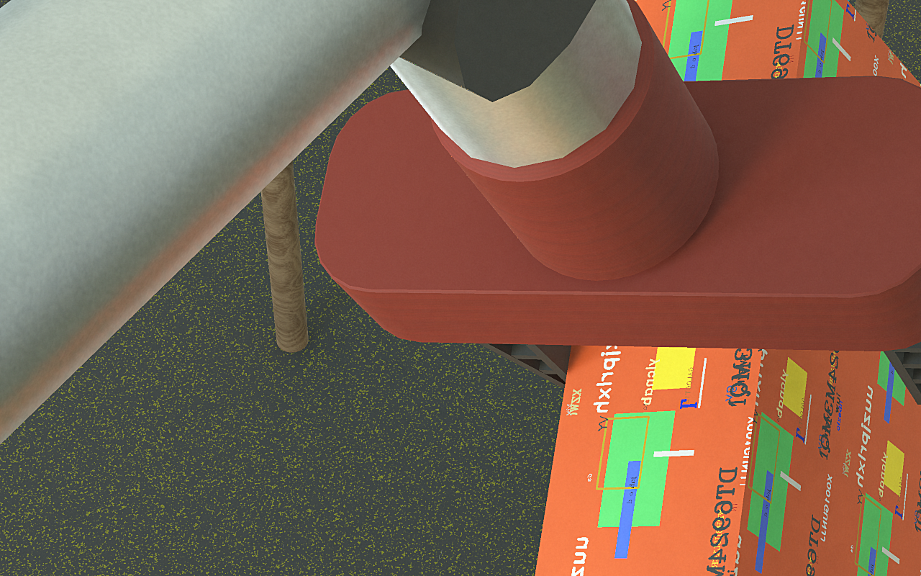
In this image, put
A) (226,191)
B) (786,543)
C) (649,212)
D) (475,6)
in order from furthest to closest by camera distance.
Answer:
(786,543) → (649,212) → (475,6) → (226,191)

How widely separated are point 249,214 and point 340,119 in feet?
0.481

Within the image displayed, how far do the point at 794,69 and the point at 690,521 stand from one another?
4.98 inches

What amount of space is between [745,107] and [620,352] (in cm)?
11.5

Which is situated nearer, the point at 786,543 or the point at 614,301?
the point at 614,301

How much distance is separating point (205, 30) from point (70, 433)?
1.636 meters

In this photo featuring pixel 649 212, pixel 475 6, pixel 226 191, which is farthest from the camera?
pixel 649 212

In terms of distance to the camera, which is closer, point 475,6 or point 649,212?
point 475,6

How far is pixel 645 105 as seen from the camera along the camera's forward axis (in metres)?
0.449

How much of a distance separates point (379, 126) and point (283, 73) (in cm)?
20.4

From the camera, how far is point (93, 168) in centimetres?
29.7

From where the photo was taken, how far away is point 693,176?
47.8cm

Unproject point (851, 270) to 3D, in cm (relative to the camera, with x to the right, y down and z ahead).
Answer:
(8.2, -0.4, 47.4)

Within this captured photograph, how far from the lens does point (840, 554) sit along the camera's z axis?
0.601m

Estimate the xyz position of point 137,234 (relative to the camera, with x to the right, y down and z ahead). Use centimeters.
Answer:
(-4.3, -0.7, 30.3)

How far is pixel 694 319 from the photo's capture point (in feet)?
1.636

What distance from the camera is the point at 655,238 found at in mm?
480

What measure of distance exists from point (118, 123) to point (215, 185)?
0.069 feet

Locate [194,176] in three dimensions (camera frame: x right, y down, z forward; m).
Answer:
(-0.037, -0.016, 0.314)

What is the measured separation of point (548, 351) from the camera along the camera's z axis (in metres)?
0.592

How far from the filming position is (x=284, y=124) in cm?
33.3

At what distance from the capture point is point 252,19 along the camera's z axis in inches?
12.88

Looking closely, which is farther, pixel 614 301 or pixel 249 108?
pixel 614 301
